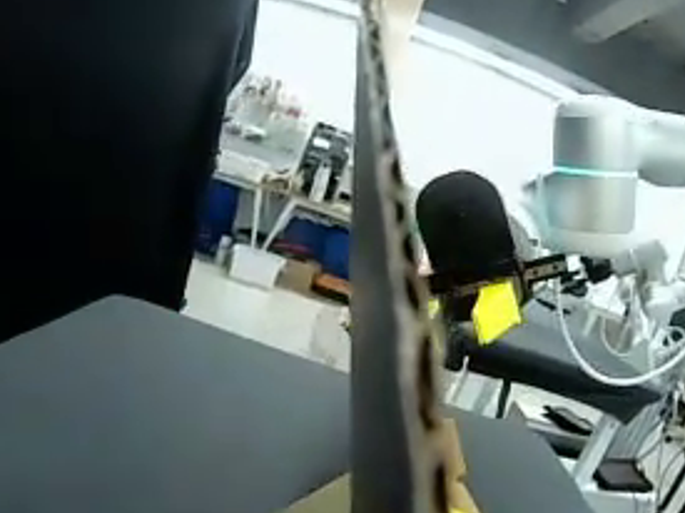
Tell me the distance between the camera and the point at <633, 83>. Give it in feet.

13.9 feet

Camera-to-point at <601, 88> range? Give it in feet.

14.1 feet

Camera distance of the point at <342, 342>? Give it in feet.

7.9 feet

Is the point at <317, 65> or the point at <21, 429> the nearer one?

the point at <21, 429>

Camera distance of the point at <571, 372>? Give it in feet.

4.3 feet

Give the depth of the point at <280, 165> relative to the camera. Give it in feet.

15.3 feet

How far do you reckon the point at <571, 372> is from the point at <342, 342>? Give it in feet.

4.2 feet

